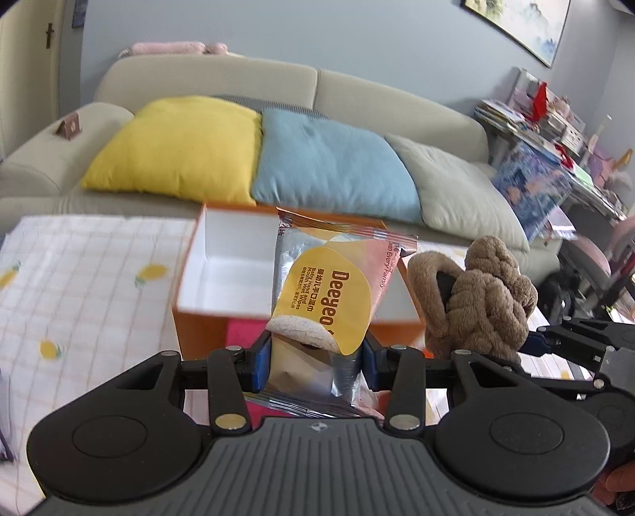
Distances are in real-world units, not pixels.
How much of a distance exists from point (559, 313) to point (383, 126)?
106.3cm

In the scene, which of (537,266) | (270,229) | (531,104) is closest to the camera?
(270,229)

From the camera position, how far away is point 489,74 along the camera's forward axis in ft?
3.926

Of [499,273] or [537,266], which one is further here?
[537,266]

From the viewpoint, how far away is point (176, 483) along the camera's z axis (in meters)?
0.039

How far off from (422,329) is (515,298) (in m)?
0.165

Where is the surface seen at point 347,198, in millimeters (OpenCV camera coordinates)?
(62, -144, 627)

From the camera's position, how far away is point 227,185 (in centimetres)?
55.9

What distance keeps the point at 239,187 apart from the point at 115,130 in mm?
657

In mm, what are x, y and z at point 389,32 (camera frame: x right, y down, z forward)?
(335, -1093, 1043)

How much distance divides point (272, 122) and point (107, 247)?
0.526 m

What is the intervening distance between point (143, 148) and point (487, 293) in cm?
66.5

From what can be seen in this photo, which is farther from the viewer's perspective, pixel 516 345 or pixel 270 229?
pixel 270 229

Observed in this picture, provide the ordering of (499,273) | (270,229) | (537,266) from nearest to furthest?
(499,273)
(270,229)
(537,266)

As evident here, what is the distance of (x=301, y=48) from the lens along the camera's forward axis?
1070mm

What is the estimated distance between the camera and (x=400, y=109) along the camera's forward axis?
116.0 cm

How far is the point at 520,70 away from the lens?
3.807 feet

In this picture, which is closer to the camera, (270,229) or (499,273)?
(499,273)

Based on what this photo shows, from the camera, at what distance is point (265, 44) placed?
103.4 centimetres

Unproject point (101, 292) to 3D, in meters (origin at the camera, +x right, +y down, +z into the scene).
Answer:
(-0.337, 0.043, 0.368)

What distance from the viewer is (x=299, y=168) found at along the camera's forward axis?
0.608 m

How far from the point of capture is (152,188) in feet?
1.763

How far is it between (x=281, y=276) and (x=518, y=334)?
15.0 cm
